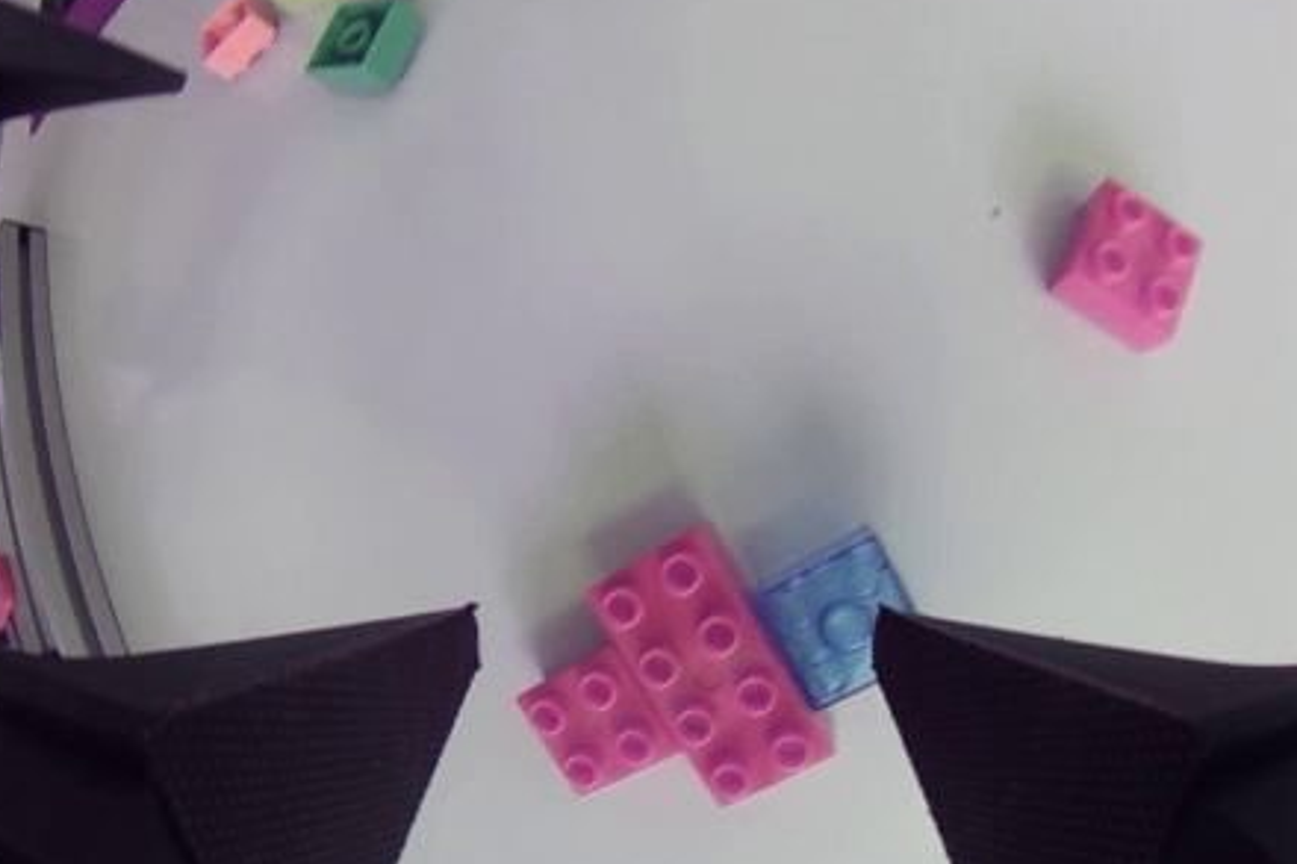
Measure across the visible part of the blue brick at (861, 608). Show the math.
Actual size ~ 3.1 cm
Endpoints: (785, 655), (903, 584)
Apparent size = sqrt((903 - 785)**2 + (655 - 584)**2) = 138 px
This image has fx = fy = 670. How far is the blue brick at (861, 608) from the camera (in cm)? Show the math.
Distance = focal length * actual size / apparent size = 670 * 3.1 / 138 = 15.1 cm
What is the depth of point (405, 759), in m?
0.084
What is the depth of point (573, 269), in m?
0.178
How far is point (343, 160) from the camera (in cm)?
19.9
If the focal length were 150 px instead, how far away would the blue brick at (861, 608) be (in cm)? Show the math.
Distance = focal length * actual size / apparent size = 150 * 3.1 / 138 = 3.4 cm
